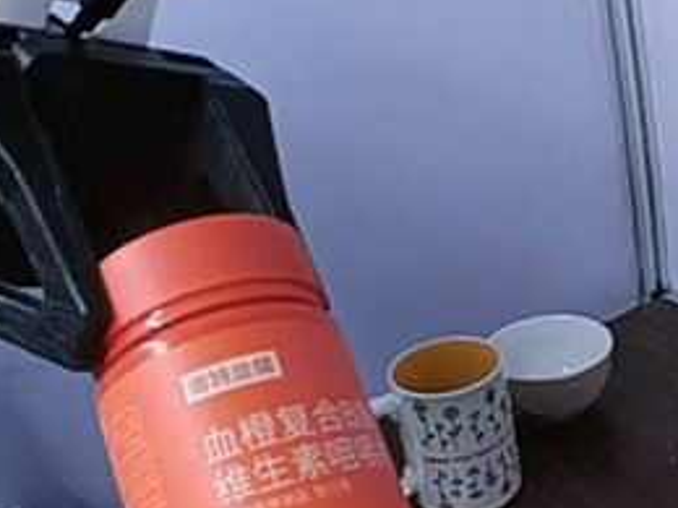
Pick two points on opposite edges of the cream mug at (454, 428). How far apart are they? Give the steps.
True size ≈ 8.3 cm
Opposite edges: (402, 440), (511, 415)
Apparent size = √((511 - 402)² + (440 - 415)²) = 112 px
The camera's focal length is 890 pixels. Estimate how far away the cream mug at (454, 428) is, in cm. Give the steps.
Distance from the camera = focal length · true size / apparent size = 890 · 8.3 / 112 = 66.0 cm
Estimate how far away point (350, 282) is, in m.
0.854
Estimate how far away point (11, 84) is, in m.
0.182
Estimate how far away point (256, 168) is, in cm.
22.6
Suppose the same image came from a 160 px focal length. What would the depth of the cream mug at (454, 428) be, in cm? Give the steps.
Distance from the camera = focal length · true size / apparent size = 160 · 8.3 / 112 = 11.9 cm
